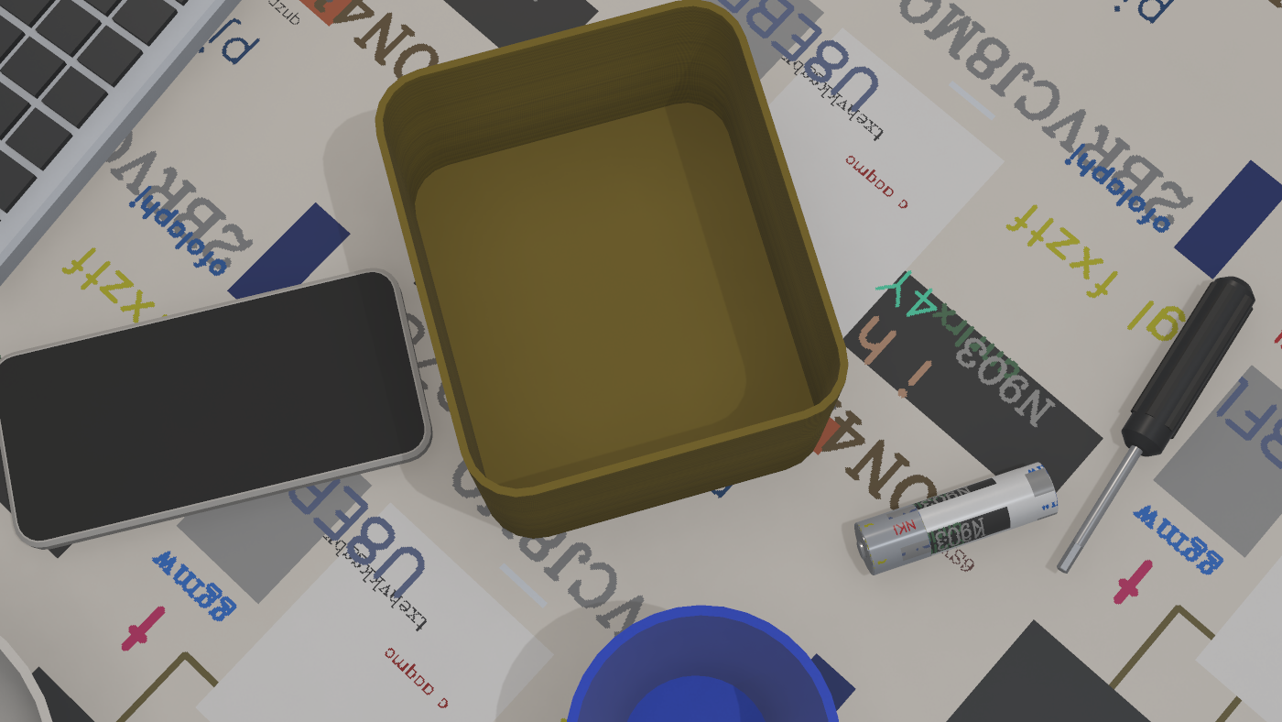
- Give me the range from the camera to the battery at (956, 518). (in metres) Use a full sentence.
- The camera's distance to the battery at (956, 518) comes out to 0.601 m.
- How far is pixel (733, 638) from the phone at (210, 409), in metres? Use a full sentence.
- Pixel (733, 638) and the phone at (210, 409) are 0.198 m apart.
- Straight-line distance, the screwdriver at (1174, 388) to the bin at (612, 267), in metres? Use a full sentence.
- In the real scene, the screwdriver at (1174, 388) and the bin at (612, 267) are separated by 0.194 m, point to point.
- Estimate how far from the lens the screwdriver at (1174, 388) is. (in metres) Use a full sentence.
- From the lens, the screwdriver at (1174, 388) is about 0.613 m away.
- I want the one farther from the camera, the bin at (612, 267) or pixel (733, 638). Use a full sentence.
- Between the bin at (612, 267) and pixel (733, 638), the greater distance from the camera belongs to the bin at (612, 267).
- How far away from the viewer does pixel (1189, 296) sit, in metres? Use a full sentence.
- Looking through the camera, pixel (1189, 296) is about 0.637 m away.
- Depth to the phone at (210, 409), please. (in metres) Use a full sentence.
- The phone at (210, 409) sits 0.621 m from the camera.
